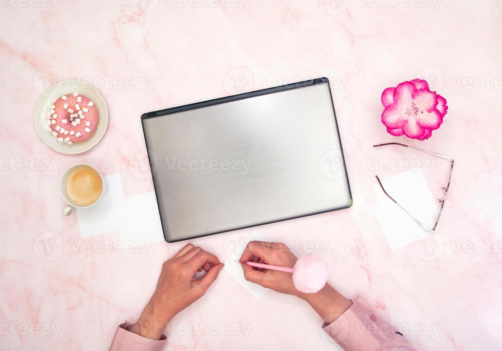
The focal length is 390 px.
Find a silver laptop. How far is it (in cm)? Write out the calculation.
Location: (247, 160)
Opposite edges: (153, 178), (339, 141)
Span in pixels = √((339 − 153)² + (178 − 141)²) = 190 px
Physical span ≈ 36.4 cm
Distance from the camera = focal length × physical span ÷ span in pixels = 390 × 36.4 ÷ 190 = 74.7 cm
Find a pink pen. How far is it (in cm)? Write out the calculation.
Location: (303, 272)
Opposite edges: (246, 262), (327, 276)
Span in pixels = √((327 − 246)² + (276 − 262)²) = 82 px
Physical span ≈ 14.2 cm
Distance from the camera = focal length × physical span ÷ span in pixels = 390 × 14.2 ÷ 82 = 67.5 cm
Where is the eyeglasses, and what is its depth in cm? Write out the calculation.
Location: (443, 187)
Opposite edges: (404, 144), (435, 229)
Span in pixels = √((435 − 404)² + (229 − 144)²) = 90 px
Physical span ≈ 18.5 cm
Distance from the camera = focal length × physical span ÷ span in pixels = 390 × 18.5 ÷ 90 = 80.2 cm
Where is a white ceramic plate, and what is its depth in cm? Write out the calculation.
Location: (46, 107)
Opposite edges: (64, 80), (75, 153)
Span in pixels = √((75 − 64)² + (153 − 80)²) = 74 px
Physical span ≈ 15.0 cm
Distance from the camera = focal length × physical span ÷ span in pixels = 390 × 15.0 ÷ 74 = 79.1 cm
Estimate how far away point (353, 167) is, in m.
0.792
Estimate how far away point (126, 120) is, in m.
0.799
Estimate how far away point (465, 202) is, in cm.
79.1
